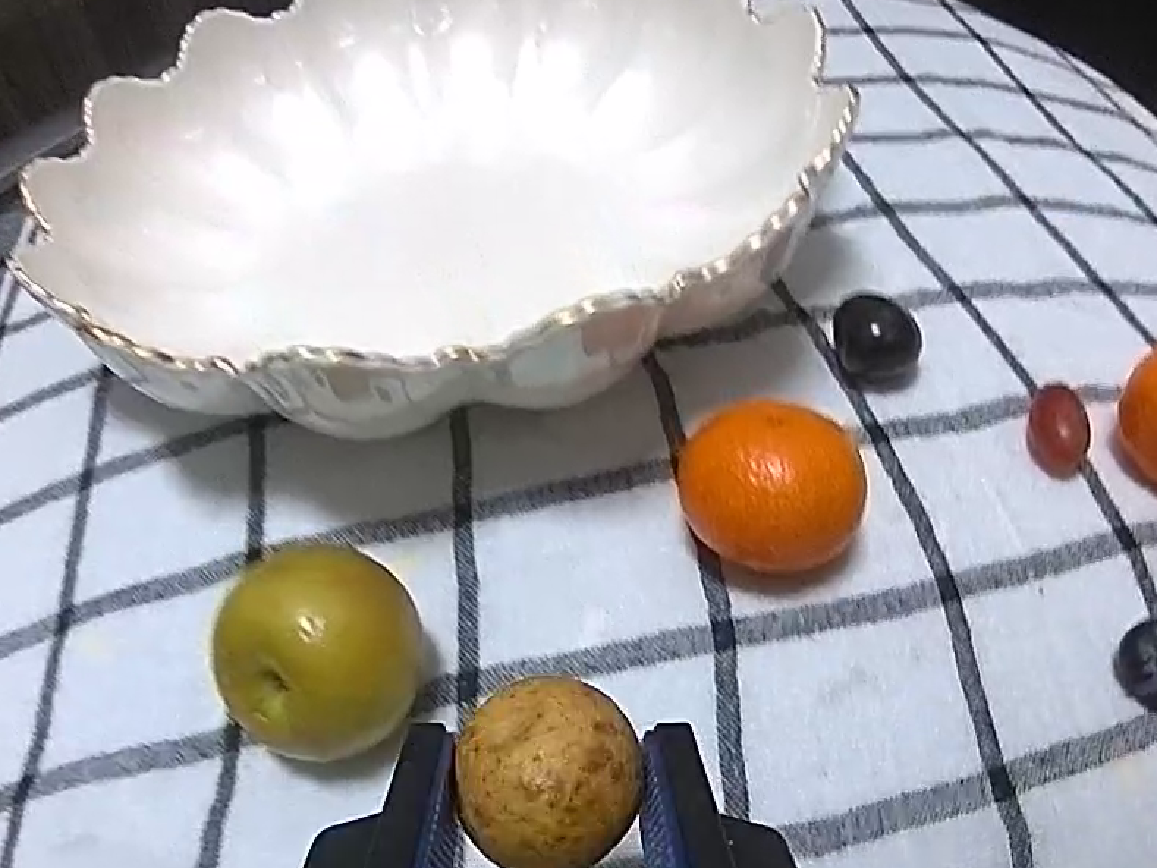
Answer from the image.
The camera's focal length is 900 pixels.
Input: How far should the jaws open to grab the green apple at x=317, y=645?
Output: Looks like 4.6 centimetres.
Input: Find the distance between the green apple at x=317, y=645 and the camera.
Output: 17.9 centimetres.
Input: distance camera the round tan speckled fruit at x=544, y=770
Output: The camera is 10.6 centimetres from the round tan speckled fruit at x=544, y=770.
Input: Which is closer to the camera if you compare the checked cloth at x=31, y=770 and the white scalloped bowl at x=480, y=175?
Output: Looks like the checked cloth.
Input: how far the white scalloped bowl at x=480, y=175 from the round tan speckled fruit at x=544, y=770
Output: The distance is about 28.9 centimetres.
